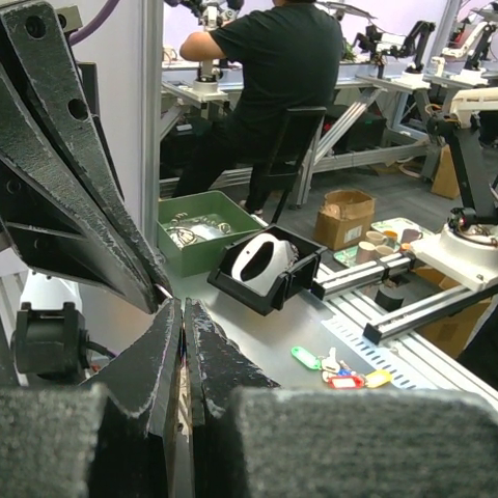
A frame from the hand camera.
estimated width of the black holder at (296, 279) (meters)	0.15
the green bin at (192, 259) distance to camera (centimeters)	82
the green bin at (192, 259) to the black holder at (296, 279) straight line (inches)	7
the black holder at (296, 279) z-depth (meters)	0.77
